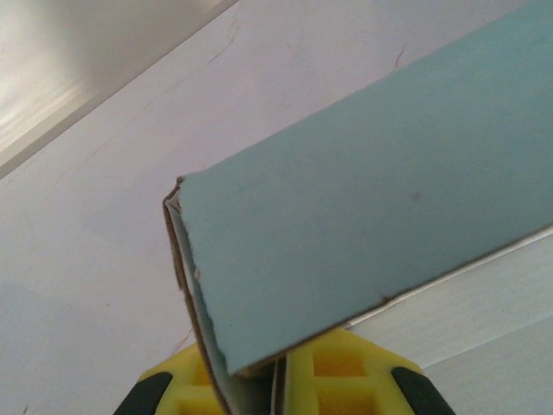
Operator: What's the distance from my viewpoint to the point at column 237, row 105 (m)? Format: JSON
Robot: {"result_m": 0.273}
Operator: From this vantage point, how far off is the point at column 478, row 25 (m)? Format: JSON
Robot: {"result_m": 0.228}
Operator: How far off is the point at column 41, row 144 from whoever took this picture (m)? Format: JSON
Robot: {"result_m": 0.363}
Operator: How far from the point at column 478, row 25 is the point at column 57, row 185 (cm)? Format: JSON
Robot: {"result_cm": 35.9}
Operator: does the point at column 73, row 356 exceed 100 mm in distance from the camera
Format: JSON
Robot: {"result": true}
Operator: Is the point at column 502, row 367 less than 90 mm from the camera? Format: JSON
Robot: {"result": false}
